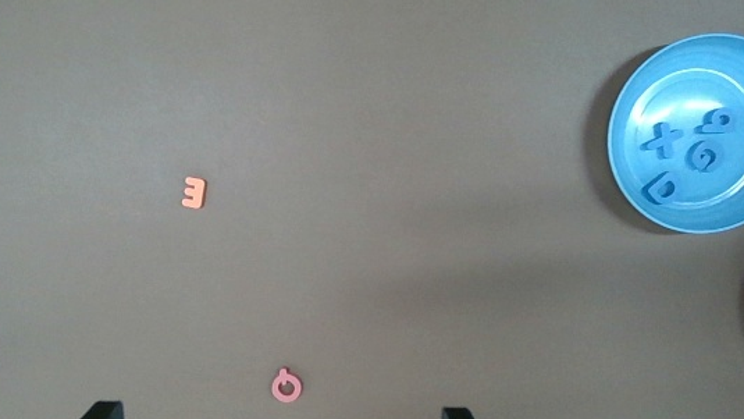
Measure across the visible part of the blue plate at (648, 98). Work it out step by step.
True size ≈ 19.3 cm
Edges: (682, 39), (682, 233)
Size in pixels = 233 - 39 = 194 px
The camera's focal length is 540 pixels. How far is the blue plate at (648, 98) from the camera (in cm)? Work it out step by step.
Depth = focal length × true size / size in pixels = 540 × 19.3 / 194 = 53.7 cm
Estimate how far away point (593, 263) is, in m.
0.579
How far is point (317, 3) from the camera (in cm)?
55.6
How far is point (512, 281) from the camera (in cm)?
58.4
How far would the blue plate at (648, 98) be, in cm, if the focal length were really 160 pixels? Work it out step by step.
Depth = focal length × true size / size in pixels = 160 × 19.3 / 194 = 15.9 cm
